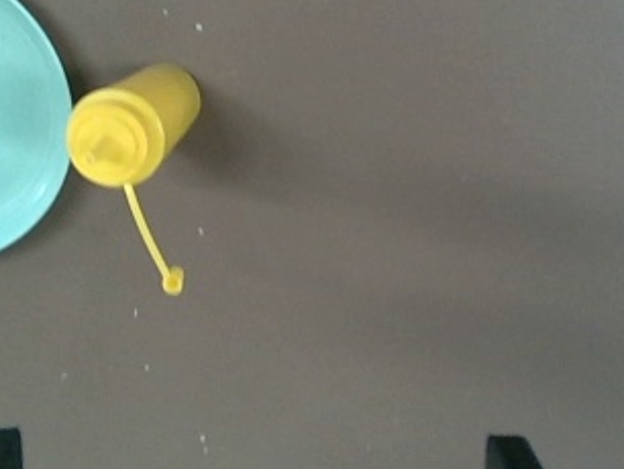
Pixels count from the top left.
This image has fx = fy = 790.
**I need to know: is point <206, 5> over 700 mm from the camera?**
No.

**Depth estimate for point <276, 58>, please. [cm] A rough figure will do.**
Approx. 50 cm.

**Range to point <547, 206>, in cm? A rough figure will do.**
Approx. 53 cm.

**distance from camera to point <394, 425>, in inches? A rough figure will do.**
Approx. 23 in.

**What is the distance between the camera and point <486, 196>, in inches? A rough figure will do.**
Approx. 21 in.

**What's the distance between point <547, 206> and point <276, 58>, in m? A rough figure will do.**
Approx. 0.21 m.

